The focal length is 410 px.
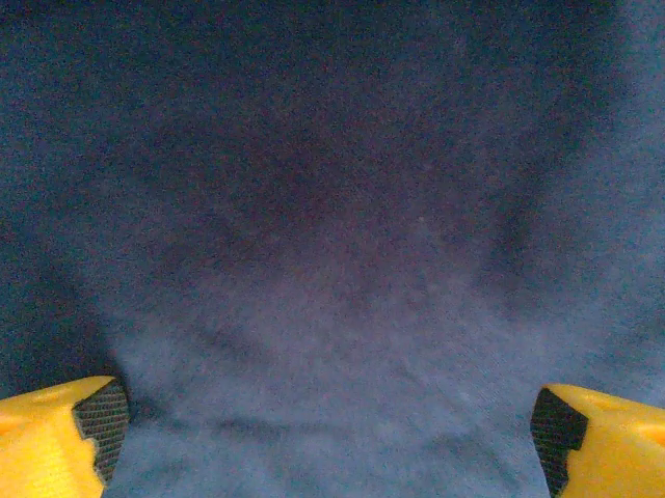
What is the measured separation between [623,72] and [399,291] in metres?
0.075

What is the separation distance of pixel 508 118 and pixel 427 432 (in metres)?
0.089

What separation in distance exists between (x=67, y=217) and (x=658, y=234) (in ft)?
0.494

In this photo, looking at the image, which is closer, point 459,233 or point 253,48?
point 253,48

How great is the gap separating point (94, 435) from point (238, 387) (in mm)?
33

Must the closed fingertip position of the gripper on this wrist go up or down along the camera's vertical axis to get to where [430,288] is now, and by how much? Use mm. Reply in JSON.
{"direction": "up", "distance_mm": 25}

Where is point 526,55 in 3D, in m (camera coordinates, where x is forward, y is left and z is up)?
(0.092, -0.046, 0.045)

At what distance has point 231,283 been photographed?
0.096 meters

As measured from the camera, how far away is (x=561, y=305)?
115 mm

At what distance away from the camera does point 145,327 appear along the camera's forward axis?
96mm

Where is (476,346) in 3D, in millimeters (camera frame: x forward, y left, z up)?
(114, -42, -26)

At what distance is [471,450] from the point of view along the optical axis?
0.414 feet

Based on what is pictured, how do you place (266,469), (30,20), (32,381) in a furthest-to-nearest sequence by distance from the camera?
(266,469), (32,381), (30,20)

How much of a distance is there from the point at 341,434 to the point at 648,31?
127 millimetres

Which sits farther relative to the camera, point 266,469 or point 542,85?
point 266,469

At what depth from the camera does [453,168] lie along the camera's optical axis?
0.097 metres

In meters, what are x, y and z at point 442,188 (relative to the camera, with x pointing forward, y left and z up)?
(0.098, -0.028, 0.015)

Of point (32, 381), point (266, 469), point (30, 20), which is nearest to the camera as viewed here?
point (30, 20)

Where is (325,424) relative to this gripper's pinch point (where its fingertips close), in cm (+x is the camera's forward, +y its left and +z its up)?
(2.0, 0.1, -1.4)

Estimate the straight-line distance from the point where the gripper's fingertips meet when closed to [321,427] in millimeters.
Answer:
25

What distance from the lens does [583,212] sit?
10.7 cm

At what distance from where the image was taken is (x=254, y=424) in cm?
10.9

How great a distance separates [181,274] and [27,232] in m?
0.032

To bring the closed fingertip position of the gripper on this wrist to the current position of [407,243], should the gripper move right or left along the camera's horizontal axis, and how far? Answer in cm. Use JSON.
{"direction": "right", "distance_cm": 1.9}

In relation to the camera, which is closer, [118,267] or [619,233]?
[118,267]

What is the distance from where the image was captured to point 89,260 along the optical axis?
0.089m

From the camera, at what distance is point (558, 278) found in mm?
112
